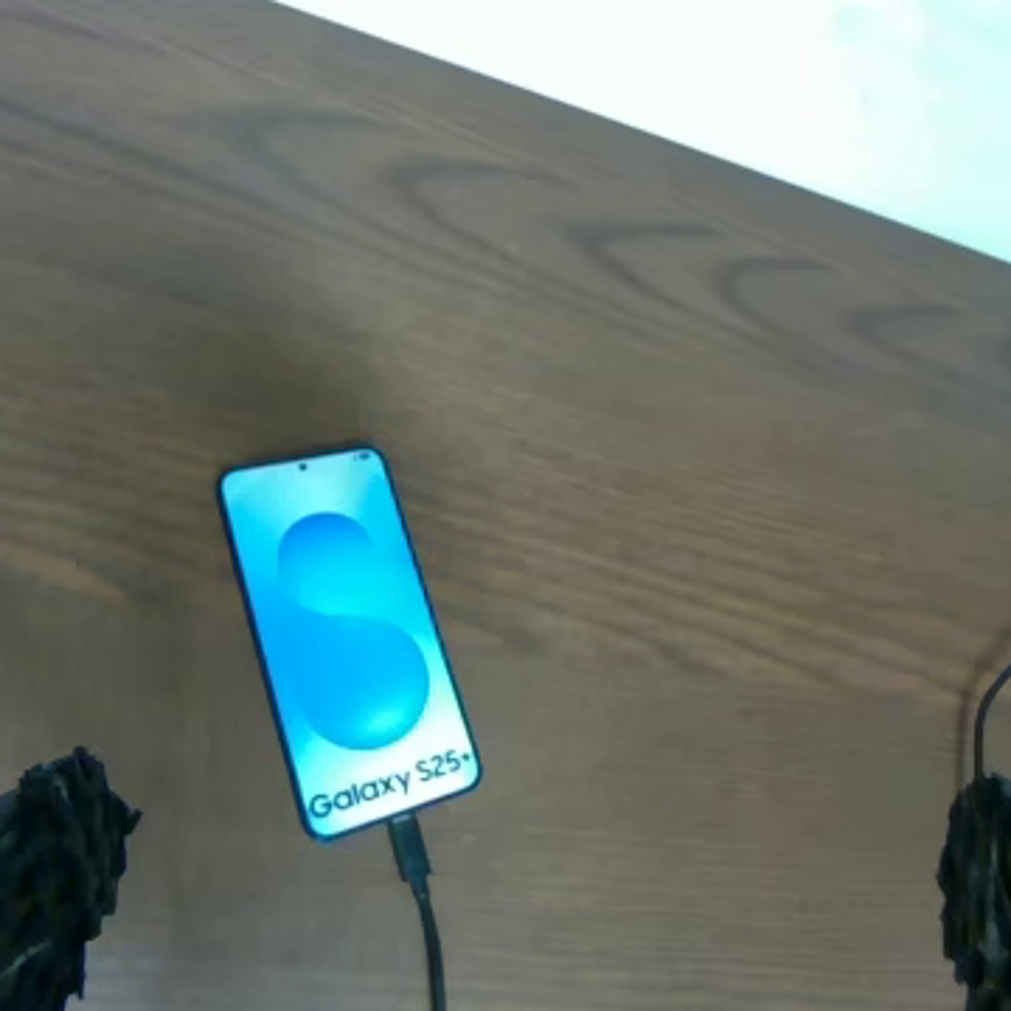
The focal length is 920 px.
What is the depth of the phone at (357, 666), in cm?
38.6
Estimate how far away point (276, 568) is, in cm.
37.6
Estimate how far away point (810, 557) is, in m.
0.503
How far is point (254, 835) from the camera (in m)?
0.344
